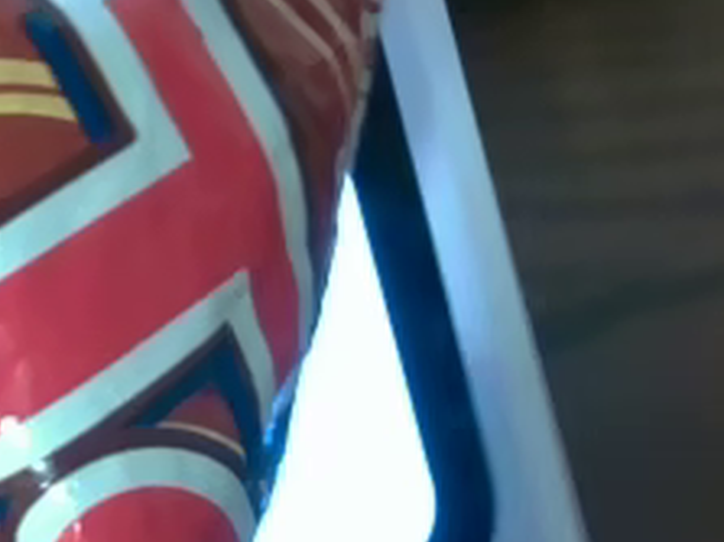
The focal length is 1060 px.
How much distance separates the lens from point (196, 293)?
68 mm

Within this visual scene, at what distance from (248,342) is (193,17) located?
0.89 inches

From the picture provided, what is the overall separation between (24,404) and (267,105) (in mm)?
27

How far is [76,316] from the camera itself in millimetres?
63

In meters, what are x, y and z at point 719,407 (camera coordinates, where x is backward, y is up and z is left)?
(-0.188, -0.023, -0.057)

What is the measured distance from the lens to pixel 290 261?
0.239 ft

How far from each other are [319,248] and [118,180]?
16mm

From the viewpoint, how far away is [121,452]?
0.207 ft

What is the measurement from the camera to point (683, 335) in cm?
19.3

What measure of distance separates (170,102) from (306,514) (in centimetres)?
5.3

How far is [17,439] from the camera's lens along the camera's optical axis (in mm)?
61

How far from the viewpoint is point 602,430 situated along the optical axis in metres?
0.186

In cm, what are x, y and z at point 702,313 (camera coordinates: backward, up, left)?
(-19.4, -0.8, -5.5)

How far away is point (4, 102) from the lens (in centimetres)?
6.5

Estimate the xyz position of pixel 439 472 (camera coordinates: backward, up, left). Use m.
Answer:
(-0.109, -0.020, -0.007)

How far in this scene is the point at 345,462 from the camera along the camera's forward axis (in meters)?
0.109

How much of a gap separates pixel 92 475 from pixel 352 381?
0.052 metres
